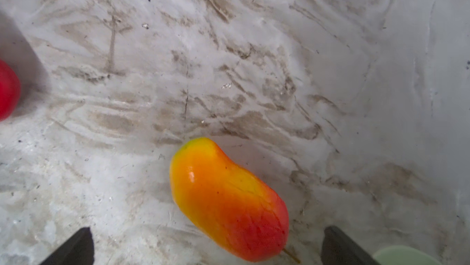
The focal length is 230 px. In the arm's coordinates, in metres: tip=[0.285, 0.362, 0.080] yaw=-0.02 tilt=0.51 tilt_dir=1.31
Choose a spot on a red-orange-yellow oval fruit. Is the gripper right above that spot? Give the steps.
Red-orange-yellow oval fruit: pixel (226, 201)
Going straight down, the gripper lands at: (199, 213)
Error right in the picture ≈ 0.014 m
Error up in the picture ≈ 0.006 m
Picture right, in the arm's axes = (cos(yaw), sin(yaw)) = (cos(-0.02), sin(-0.02)) = (1.000, -0.020)
Picture up, in the arm's axes = (-sin(yaw), cos(yaw)) = (0.020, 1.000)
Move = error right × picture right + error up × picture up = 0.014 × (1.000, -0.020) + 0.006 × (0.020, 1.000) = (0.014, 0.006) m
Target = tip + move = (0.285, 0.362) + (0.014, 0.006) = (0.299, 0.368) m
Distance to move = √(0.014² + 0.006²) = 0.015 m
Lined up (within 0.02 m)? 0.015 < 0.02, so yes
